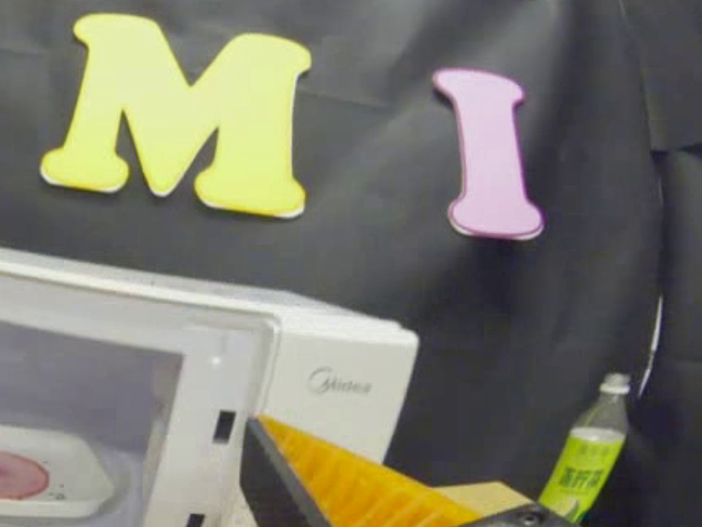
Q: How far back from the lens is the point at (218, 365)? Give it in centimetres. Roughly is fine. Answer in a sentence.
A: In camera coordinates, the point at (218, 365) has a depth of 27 centimetres.
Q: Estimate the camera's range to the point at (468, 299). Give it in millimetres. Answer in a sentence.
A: The point at (468, 299) appears at a camera distance of 772 millimetres.
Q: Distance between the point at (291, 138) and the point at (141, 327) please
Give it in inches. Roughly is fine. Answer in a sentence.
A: Taking depth into account, the point at (291, 138) and the point at (141, 327) are 20 inches apart.
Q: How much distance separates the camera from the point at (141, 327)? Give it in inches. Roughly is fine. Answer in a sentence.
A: The point at (141, 327) has a depth from the camera of 10 inches.
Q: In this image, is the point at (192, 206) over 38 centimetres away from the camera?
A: yes
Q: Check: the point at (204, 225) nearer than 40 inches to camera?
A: yes
